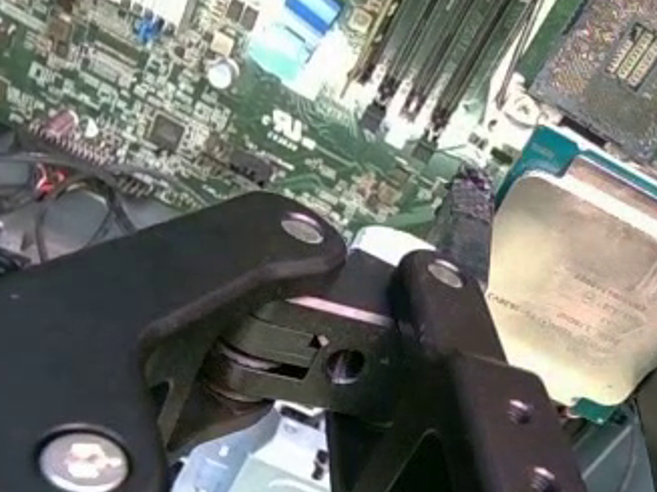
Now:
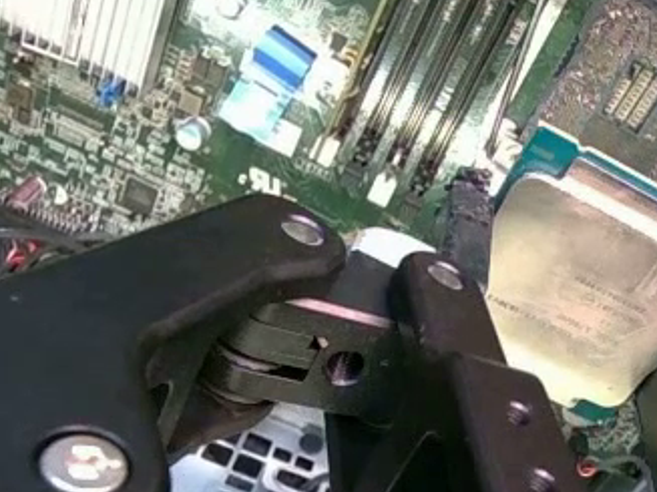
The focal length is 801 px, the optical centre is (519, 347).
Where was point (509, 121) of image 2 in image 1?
[519, 75]
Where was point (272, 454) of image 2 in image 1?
hidden
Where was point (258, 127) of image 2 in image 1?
[284, 70]
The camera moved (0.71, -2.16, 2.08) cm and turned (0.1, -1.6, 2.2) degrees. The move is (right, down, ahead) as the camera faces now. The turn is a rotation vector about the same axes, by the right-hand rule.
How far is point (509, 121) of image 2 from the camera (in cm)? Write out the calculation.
Same point in image 1: (519, 75)
Lens distortion: small
Corrected for the turn = (519, 75) rotated by (-0.1, 1.6, -2.2) degrees = (531, 76)
Disparity in y = 76 - 121 = -45 px
Pixels from centre = 76 - 347 = -271 px
Depth = (focal length * move down - pixels from centre * move ahead) / disparity = (801 * (-2.16) - (-271) * 2.08) / (-45) = (-1730.16 - (-563.68)) / (-45) = -1166.48 / (-45) = 25.9 cm
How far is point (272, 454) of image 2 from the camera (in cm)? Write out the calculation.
Same point in image 1: hidden, so can't triangulate
Depth by eye: about 34.2 cm
